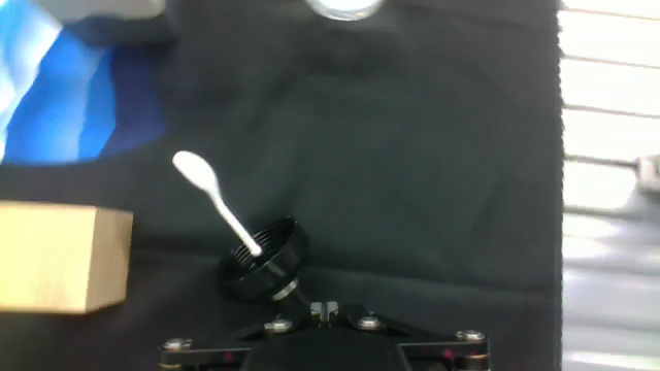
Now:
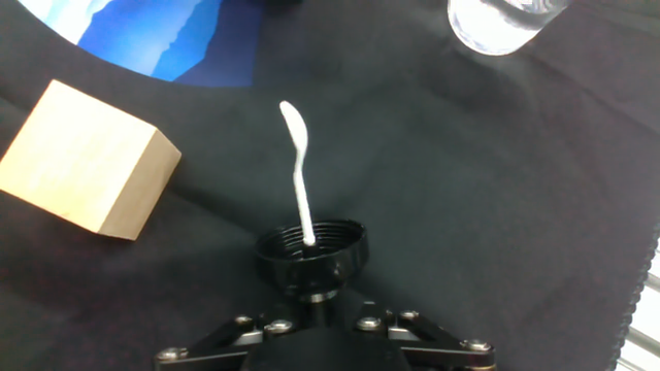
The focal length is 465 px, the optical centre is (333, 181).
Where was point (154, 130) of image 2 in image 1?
[94, 211]
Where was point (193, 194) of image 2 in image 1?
[155, 242]
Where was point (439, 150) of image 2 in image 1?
[347, 120]
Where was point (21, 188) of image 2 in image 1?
[9, 302]
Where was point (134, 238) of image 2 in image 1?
[123, 297]
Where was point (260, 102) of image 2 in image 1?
[179, 142]
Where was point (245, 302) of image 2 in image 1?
[235, 311]
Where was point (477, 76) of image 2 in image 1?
[355, 42]
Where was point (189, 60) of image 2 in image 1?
[103, 129]
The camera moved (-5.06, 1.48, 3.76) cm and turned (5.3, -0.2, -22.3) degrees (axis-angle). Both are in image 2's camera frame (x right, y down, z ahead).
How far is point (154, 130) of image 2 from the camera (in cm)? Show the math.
Match in image 1: (94, 211)
Lens distortion: small
Corrected for the turn = (94, 211) rotated by (-5.3, 0.2, 22.3) degrees = (94, 160)
Disparity in x = 94 - 154 = -60 px
Pixels from centre = 94 - 333 = -239 px
Depth = (focal length * move right - pixels from centre * move ahead) / disparity = (465 * (-5.06) - (-239) * 3.76) / (-60) = (-2352.9 - (-898.64)) / (-60) = -1454.26 / (-60) = 24.2 cm
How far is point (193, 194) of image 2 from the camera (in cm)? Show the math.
Match in image 1: (155, 242)
Lens distortion: small
Corrected for the turn = (155, 242) rotated by (-5.3, 0.2, 22.3) degrees = (137, 212)
Disparity in x = 137 - 193 = -56 px
Pixels from centre = 137 - 333 = -196 px
Depth = (focal length * move right - pixels from centre * move ahead) / disparity = (465 * (-5.06) - (-196) * 3.76) / (-56) = (-2352.9 - (-736.96)) / (-56) = -1615.94 / (-56) = 28.9 cm
